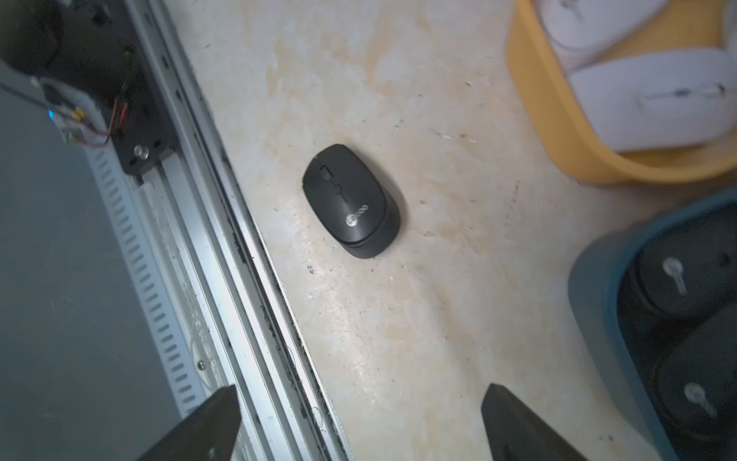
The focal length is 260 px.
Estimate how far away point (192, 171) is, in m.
0.26
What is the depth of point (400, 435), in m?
0.23
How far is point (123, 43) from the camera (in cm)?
26.7
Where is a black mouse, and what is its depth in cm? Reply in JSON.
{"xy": [351, 201], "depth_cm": 20.4}
